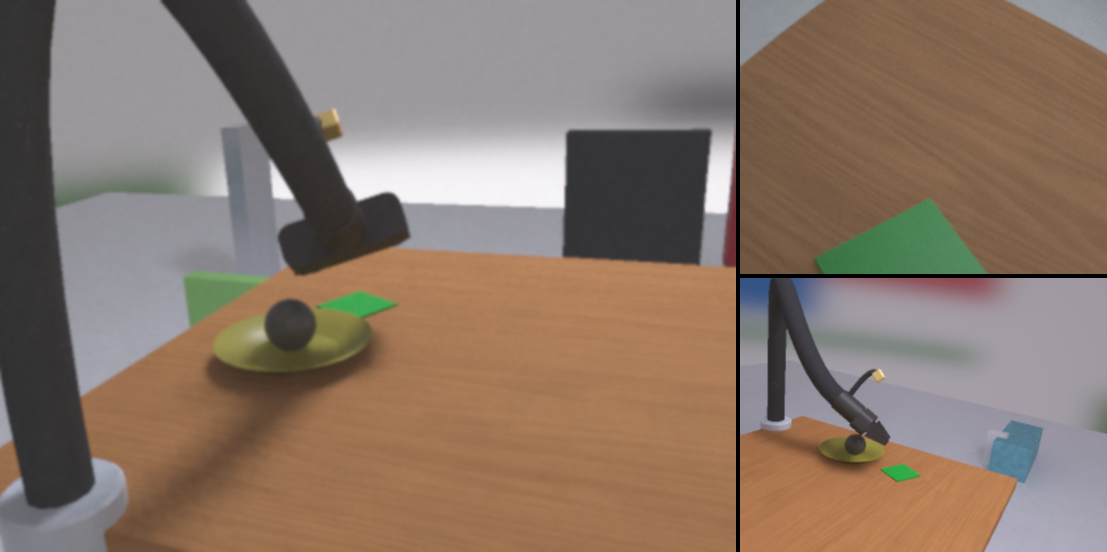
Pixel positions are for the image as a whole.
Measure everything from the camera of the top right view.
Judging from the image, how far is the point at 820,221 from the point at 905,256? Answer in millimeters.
49mm
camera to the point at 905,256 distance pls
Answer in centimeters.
22.6cm
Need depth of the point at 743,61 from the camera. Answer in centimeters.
149.4cm
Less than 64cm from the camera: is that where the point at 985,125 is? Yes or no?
yes
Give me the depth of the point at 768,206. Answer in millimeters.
232mm
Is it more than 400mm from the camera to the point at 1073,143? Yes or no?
no
